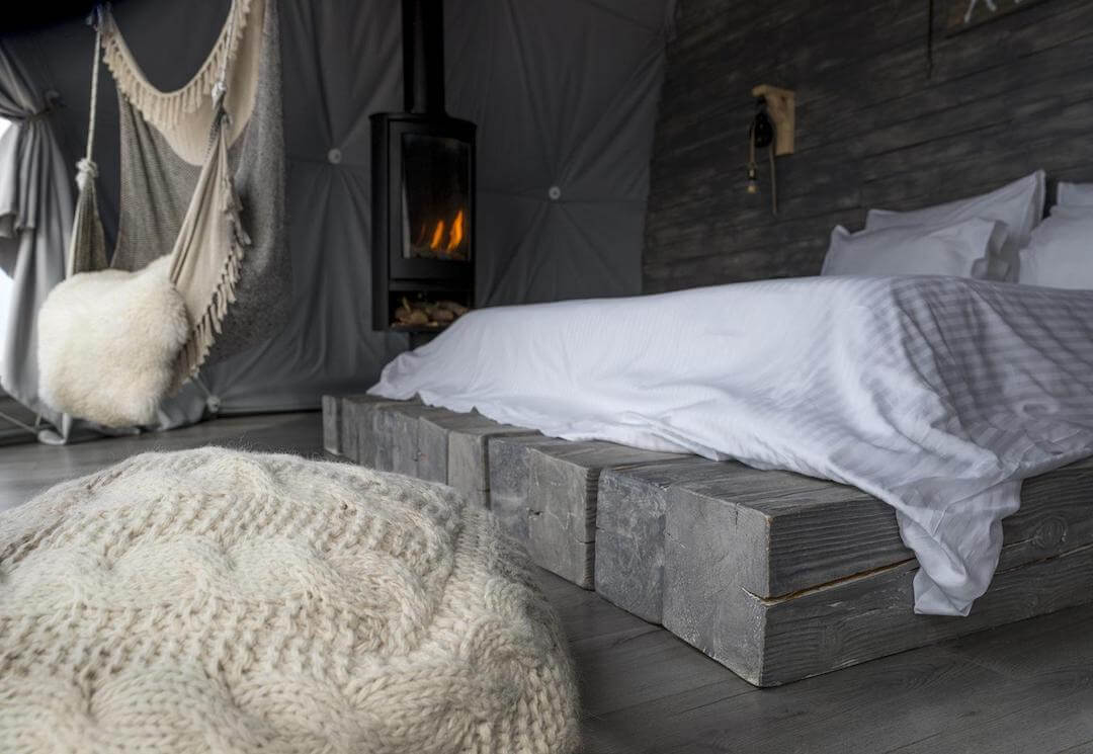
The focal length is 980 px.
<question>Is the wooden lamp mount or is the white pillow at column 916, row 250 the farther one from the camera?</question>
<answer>The wooden lamp mount</answer>
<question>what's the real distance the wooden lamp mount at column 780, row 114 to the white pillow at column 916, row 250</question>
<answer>About 3.8 ft</answer>
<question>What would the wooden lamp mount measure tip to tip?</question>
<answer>About 0.8 ft</answer>
